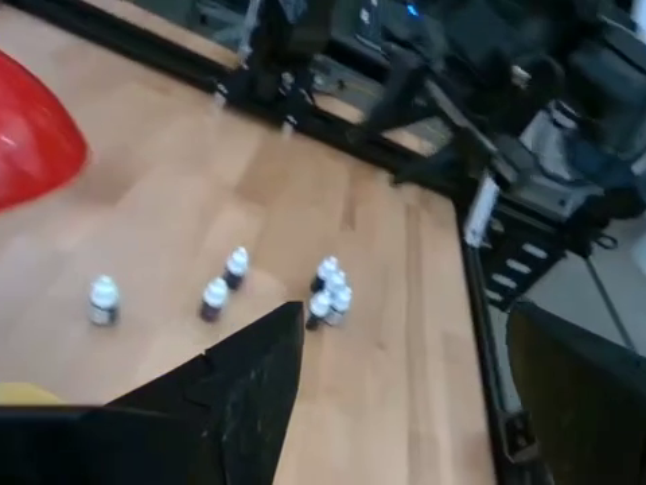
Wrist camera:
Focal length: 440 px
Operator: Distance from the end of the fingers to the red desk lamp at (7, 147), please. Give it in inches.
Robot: 8.2
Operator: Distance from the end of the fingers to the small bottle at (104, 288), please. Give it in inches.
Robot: 11.7
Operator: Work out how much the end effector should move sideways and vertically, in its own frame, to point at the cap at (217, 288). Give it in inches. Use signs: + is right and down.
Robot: [-5.3, 4.1]
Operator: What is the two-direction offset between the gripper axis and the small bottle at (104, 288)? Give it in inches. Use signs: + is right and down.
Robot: [-8.1, 3.4]
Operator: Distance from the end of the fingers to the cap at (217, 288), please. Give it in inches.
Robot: 11.6
